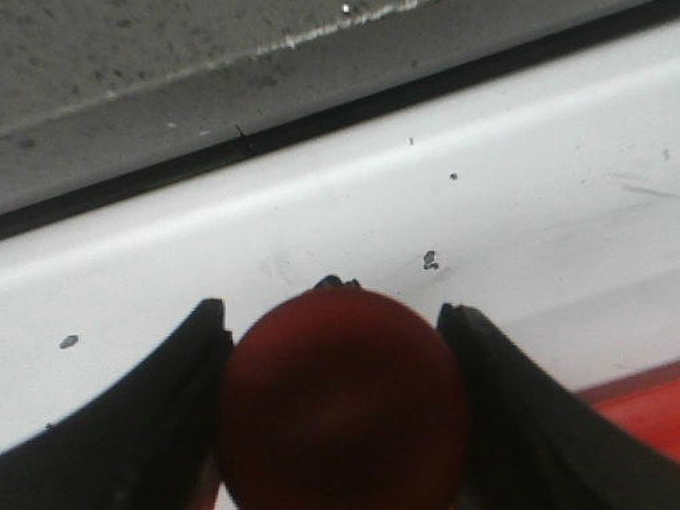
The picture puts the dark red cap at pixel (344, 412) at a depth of 9.7cm.
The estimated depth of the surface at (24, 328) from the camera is 26.4cm.
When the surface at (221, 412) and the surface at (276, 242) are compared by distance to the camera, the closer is the surface at (221, 412).
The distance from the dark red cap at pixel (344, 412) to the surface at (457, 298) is 16.3cm.
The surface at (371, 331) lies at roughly 10.0cm from the camera.
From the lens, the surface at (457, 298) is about 25.3cm away.
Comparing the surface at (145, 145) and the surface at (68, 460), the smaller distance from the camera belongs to the surface at (68, 460).
